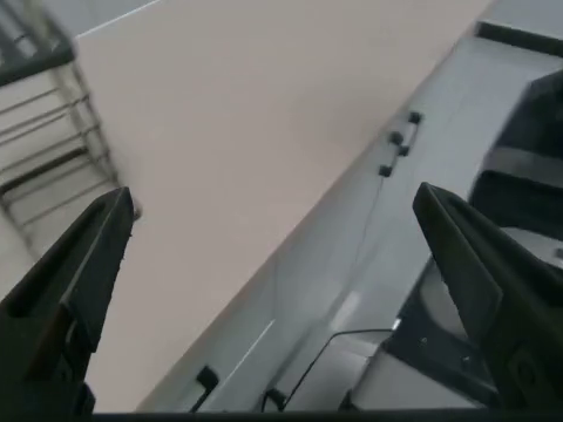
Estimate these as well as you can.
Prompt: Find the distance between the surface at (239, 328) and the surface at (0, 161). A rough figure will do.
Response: About 38 cm

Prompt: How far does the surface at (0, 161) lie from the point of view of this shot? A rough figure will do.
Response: About 47 cm

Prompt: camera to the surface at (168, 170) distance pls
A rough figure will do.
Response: About 47 cm

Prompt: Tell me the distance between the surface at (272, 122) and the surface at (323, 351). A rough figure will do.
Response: About 83 cm

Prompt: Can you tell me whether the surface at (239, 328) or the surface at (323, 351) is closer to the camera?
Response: The surface at (239, 328)

